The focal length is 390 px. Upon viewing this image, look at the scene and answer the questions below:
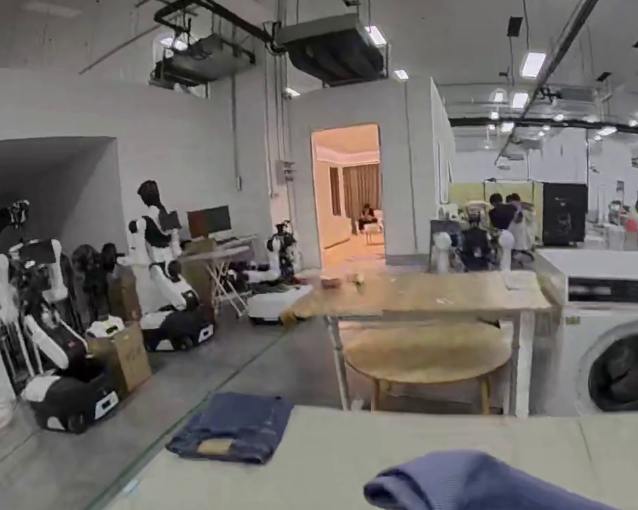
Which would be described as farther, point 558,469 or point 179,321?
point 179,321

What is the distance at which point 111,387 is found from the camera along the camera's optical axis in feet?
7.725

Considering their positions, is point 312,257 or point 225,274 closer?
point 225,274

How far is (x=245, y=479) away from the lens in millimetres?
687

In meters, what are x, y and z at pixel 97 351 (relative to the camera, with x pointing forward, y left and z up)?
(2.529, 1.640, -0.582)

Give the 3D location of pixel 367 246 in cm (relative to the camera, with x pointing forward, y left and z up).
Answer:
(692.7, -86.0, 15.1)

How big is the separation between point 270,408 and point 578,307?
963 mm

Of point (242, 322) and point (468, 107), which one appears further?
point (468, 107)

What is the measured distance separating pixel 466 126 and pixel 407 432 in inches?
307.04

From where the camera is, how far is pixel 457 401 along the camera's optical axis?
1787 millimetres

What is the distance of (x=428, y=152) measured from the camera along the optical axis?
19.177 ft

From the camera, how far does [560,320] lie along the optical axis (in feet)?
3.410

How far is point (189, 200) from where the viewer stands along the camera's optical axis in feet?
17.736

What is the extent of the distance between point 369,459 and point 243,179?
5.722 meters

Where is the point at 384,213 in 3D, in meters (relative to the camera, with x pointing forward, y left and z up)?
(6.169, -1.023, 0.686)

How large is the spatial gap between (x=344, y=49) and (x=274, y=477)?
5216 millimetres

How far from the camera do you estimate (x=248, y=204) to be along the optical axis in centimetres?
606.3

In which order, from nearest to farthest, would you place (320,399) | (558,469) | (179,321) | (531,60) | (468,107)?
(558,469)
(320,399)
(179,321)
(531,60)
(468,107)

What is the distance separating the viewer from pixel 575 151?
6.415 metres

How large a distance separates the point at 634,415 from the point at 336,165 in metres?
6.628

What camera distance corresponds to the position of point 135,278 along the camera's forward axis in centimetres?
450.5

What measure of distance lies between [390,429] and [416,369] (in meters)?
0.642

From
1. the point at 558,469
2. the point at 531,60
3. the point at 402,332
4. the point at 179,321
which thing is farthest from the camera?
the point at 531,60
